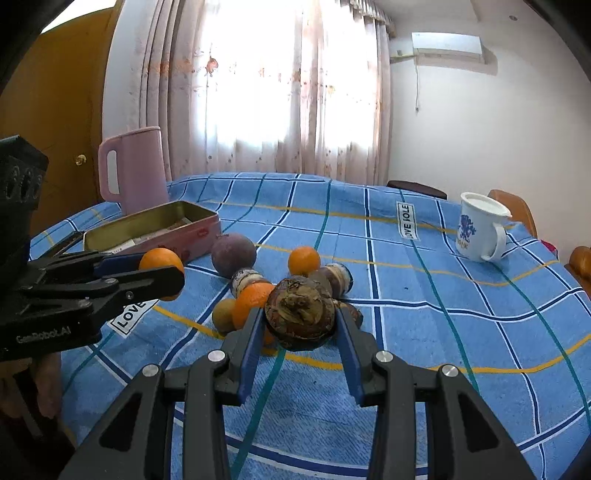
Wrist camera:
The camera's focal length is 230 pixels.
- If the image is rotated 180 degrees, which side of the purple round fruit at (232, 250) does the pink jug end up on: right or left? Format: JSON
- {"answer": "right"}
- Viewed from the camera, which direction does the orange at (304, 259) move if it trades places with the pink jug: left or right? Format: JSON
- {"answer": "left"}
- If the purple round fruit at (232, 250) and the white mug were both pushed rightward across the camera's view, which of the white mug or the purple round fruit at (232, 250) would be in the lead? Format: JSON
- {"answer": "the white mug"}
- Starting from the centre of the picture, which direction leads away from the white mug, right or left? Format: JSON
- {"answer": "left"}
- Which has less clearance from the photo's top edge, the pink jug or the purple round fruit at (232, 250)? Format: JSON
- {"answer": "the pink jug"}
